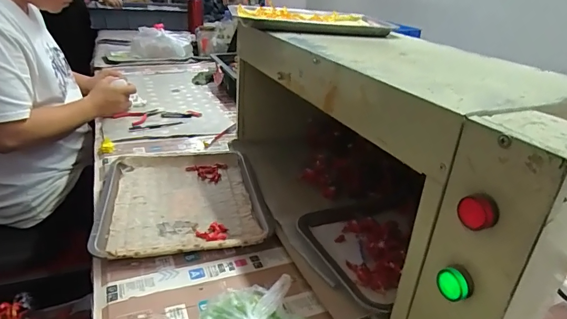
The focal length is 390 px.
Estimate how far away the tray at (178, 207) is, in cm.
68.0
